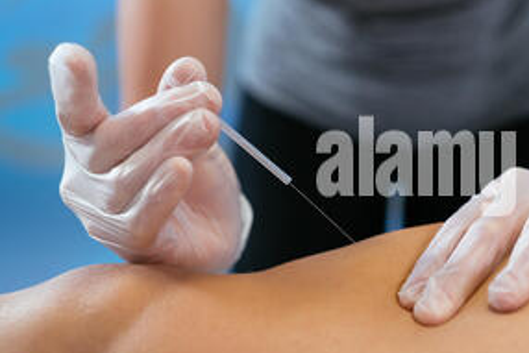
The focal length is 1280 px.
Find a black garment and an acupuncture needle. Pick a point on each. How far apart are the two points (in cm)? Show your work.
Black garment: at (348, 211), depth ≈ 121.9 cm
Acupuncture needle: at (276, 170), depth ≈ 88.4 cm
Difference in the image plane ≈ 4.7 cm
Depth difference = 121.9 − 88.4 = 33.5 cm
Straight-line distance = √(difference in the image plane² + depth difference²) = √(4.7² + 33.5²) = 33.8 cm
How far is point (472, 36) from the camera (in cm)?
116.4
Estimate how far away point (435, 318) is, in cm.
81.7
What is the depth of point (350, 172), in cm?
123.3
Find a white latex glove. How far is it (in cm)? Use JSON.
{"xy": [526, 235], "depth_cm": 84.7}
